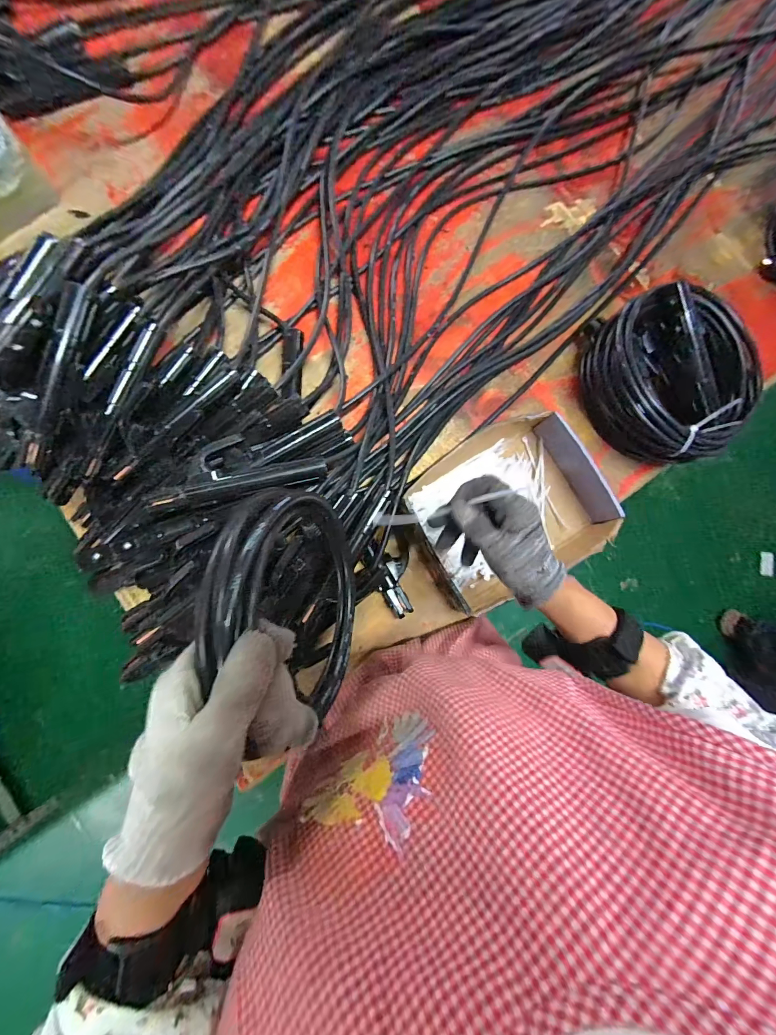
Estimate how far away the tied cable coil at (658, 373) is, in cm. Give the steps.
Opposite edges: (577, 373), (763, 373)
True span ≈ 26.2 cm
Apparent span = 763 - 577 = 186 px
Focal length ≈ 380 px
Distance from the camera = focal length · true span / apparent span = 380 · 26.2 / 186 = 53.5 cm
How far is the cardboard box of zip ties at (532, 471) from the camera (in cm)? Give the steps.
Opposite edges: (438, 556), (596, 465)
True span ≈ 24.6 cm
Apparent span = √((596 - 438)² + (556 - 465)²) = 182 px
Distance from the camera = focal length · true span / apparent span = 380 · 24.6 / 182 = 51.4 cm
